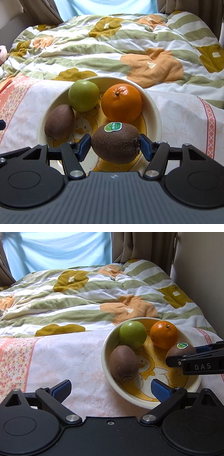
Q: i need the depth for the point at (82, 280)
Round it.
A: About 29 inches.
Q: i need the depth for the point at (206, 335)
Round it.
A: About 12 inches.
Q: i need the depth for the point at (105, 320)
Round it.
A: About 23 inches.
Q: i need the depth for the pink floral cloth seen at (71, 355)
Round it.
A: About 10 inches.
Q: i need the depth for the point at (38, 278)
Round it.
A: About 33 inches.
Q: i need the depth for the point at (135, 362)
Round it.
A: About 8 inches.
